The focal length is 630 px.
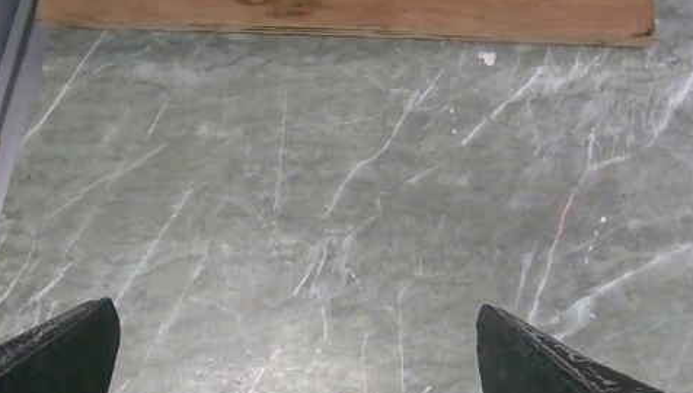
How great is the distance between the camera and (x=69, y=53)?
0.47 m

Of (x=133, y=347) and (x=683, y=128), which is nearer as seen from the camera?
(x=133, y=347)

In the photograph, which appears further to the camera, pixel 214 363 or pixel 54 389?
pixel 214 363

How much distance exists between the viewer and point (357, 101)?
44.4 cm

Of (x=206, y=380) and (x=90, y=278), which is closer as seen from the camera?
(x=206, y=380)

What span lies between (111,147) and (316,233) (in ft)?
0.52

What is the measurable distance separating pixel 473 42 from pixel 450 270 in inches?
6.52

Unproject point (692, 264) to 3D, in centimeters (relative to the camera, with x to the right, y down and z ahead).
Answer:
(21.5, 4.3, 39.7)

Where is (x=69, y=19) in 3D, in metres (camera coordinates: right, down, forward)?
(-0.205, -0.130, 0.464)

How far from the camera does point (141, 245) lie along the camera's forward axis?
41.3 cm

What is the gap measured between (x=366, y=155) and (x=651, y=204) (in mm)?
186

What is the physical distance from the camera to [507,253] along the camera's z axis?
40.2cm

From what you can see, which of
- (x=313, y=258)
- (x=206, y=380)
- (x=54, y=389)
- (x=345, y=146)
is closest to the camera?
(x=54, y=389)

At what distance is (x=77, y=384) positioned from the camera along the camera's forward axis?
0.12 meters

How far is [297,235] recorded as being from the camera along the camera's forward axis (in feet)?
1.35

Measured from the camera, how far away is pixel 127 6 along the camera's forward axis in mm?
464

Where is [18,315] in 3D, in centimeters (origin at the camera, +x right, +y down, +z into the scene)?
(-21.7, 7.8, 40.0)

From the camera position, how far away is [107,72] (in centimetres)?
45.9

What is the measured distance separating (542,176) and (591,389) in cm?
34.2

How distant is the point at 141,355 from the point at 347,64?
0.24 metres

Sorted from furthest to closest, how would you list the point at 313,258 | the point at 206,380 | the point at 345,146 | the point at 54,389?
the point at 345,146 → the point at 313,258 → the point at 206,380 → the point at 54,389

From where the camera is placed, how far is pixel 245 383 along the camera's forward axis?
1.245ft

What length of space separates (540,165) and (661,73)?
0.358 feet
